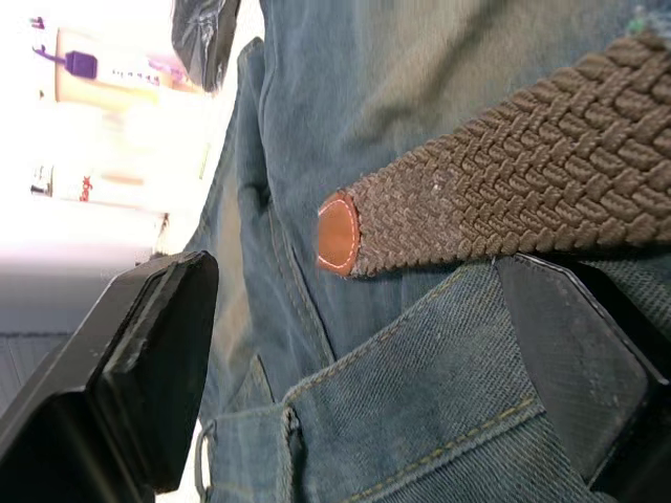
(1) Please tell me the depth of point column 512, row 23 as seen from the camera. Answer in a sentence.
Solution: In camera coordinates, point column 512, row 23 has a depth of 96 millimeters.
(2) Give me the range from the camera to point column 208, row 236. Answer in a sentence.
Solution: The distance from the camera to point column 208, row 236 comes out to 432 millimeters.
(3) farther from camera: point column 475, row 239 or point column 263, row 197? Answer in a sentence.
Solution: Between point column 263, row 197 and point column 475, row 239, the one that lies farther from the camera is point column 263, row 197.
(4) Tell me the distance between the camera and point column 479, row 420. Answer in a sentence.
Solution: The image puts point column 479, row 420 at a depth of 102 millimeters.
(5) distance from point column 137, row 140 to point column 512, row 23? Answer in a sentence.
Solution: In the real scene, point column 137, row 140 and point column 512, row 23 are separated by 541 millimeters, point to point.
(6) Compute the norm of the vector from point column 263, row 197 to point column 208, row 236. Answer in a sentence.
Solution: The Euclidean distance from point column 263, row 197 to point column 208, row 236 measures 208 millimeters.
(7) whats closer to the camera point column 137, row 140 or point column 369, row 265
Answer in a sentence.
Solution: Checking point column 137, row 140 against point column 369, row 265, the one with less depth is point column 369, row 265.
